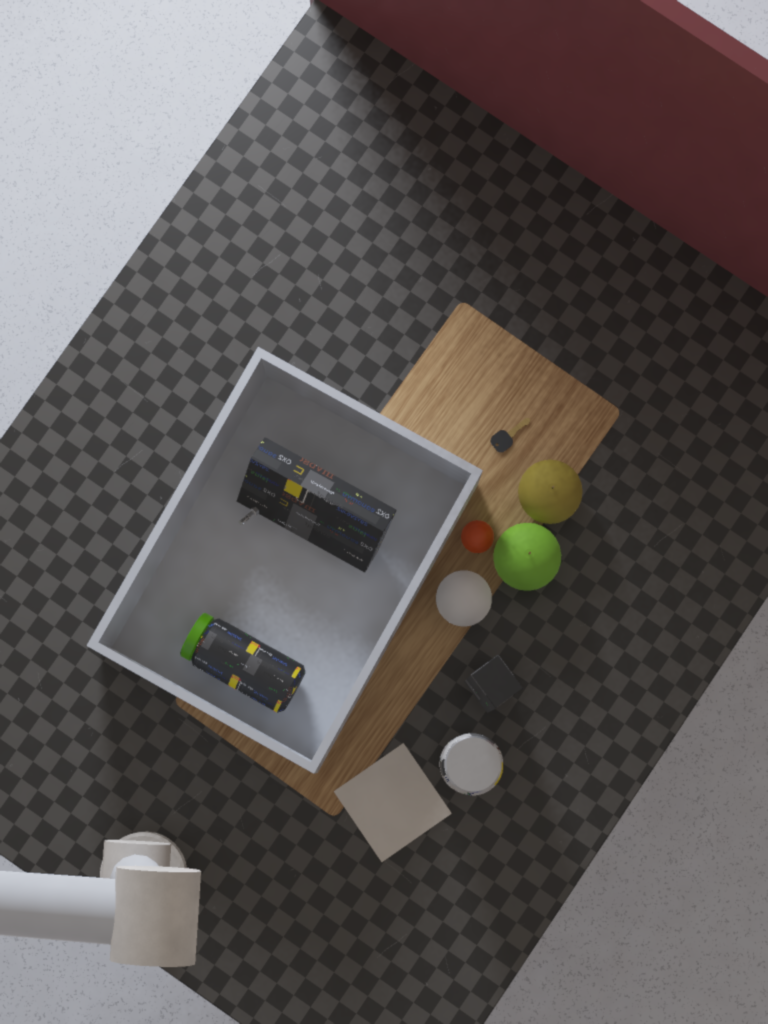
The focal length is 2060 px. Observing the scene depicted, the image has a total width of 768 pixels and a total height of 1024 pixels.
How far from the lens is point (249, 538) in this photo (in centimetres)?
250.3

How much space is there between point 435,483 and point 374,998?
619 mm

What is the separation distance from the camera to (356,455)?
8.250ft

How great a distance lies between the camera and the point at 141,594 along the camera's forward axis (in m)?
2.490

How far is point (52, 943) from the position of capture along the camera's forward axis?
3.248 m

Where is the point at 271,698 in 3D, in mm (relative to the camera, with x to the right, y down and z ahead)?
(-132, 219, 2423)

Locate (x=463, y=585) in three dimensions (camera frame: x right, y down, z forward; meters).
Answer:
(0.094, 0.087, 2.434)

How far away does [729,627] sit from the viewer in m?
2.493

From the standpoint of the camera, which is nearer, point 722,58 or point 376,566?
point 722,58

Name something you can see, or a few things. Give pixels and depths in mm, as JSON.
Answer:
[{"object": "jar", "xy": [471, 764], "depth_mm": 2353}]

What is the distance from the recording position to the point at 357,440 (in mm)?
2517

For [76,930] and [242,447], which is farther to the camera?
[242,447]

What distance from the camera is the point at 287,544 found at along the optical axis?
2.502 meters

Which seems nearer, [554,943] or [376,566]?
[376,566]

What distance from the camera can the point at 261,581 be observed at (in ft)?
8.190

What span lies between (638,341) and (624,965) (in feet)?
3.821

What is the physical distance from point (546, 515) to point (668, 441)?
0.192 metres

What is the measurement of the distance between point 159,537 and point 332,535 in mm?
208
